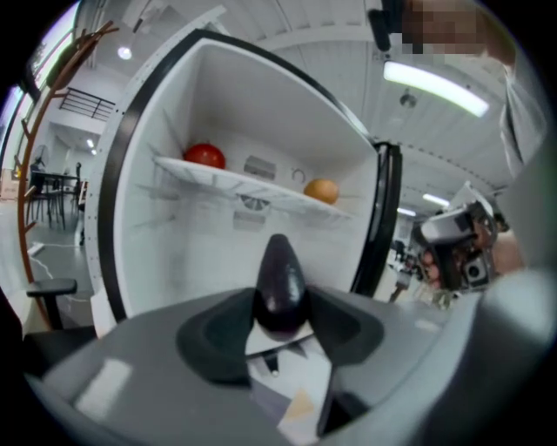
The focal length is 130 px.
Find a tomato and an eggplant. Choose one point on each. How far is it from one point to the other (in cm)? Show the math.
Tomato: at (204, 155), depth: about 20.1 cm
Eggplant: at (281, 283), depth: about 9.2 cm
Offset across the image: about 21.4 cm
Depth offset = 20.1 - 9.2 = 10.9 cm
Total distance = sqrt(offset across the image^2 + depth offset^2) = sqrt(21.4^2 + 10.9^2) = 24.0 cm
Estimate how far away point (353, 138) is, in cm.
21.3
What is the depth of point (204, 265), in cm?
28.8
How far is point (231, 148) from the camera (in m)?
0.276
